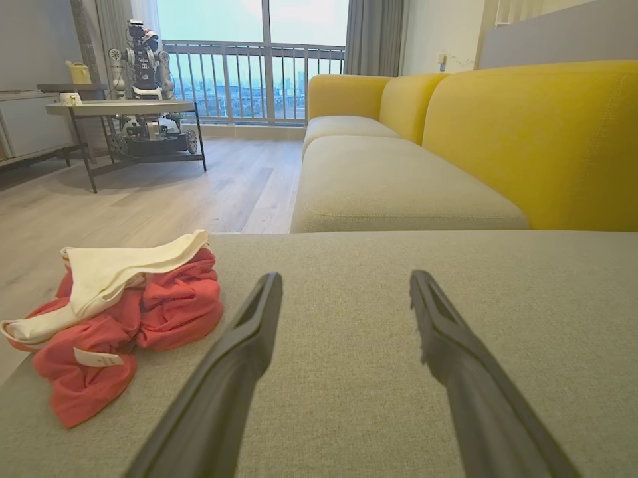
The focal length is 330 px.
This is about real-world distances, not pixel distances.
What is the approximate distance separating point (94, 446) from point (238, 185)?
200.8cm

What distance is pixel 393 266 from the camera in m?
0.411

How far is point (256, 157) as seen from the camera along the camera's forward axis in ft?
9.578

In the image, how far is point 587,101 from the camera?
0.641m

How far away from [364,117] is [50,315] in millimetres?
2751

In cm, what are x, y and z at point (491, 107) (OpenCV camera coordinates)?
(55.5, -42.4, 101.4)

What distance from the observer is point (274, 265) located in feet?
1.396

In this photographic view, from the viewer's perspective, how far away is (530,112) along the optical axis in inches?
32.09

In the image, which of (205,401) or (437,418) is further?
(437,418)

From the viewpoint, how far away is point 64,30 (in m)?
2.845

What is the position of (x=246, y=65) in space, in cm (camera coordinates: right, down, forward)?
(-80.7, -196.6, 379.7)

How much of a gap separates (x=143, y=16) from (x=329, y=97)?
2.265 meters

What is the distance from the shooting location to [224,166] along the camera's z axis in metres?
2.602

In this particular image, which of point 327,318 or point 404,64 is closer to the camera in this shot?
point 327,318

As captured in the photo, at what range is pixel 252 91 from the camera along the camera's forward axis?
153.73 inches

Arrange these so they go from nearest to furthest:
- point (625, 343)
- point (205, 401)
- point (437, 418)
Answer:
point (205, 401), point (437, 418), point (625, 343)

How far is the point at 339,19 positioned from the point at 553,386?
13.725 feet

